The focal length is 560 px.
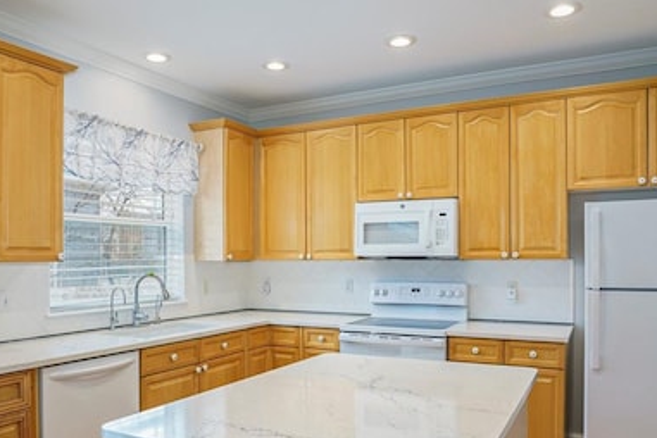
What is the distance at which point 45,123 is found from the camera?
9.60 ft

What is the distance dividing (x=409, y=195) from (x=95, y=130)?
216 cm

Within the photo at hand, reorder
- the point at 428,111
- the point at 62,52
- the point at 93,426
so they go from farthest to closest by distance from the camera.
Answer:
the point at 428,111, the point at 62,52, the point at 93,426

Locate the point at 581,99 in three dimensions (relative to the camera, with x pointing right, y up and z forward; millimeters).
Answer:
(1585, 742, 3598)

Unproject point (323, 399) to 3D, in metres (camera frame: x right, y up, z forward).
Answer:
(-0.02, -0.57, 1.73)

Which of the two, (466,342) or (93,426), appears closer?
(93,426)

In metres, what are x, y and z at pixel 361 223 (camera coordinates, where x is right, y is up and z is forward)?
(0.24, -0.04, 4.15)

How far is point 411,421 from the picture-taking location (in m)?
1.50

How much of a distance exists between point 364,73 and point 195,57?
1.19 m

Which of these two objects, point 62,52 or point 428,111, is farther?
point 428,111

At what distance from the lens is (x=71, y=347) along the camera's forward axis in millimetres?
2802

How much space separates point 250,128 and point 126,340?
226 centimetres

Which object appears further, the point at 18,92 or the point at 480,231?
the point at 480,231

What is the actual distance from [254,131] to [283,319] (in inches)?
62.2

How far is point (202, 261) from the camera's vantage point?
4384 millimetres

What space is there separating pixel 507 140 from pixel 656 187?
3.02 ft

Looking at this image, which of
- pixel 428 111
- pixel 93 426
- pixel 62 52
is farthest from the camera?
pixel 428 111

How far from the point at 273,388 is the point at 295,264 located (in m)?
2.93

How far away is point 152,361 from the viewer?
3.09m

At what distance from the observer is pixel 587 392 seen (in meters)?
3.09

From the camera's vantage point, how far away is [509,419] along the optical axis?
5.06 ft

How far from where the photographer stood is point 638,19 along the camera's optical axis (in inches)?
125

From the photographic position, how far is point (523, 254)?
12.2 ft
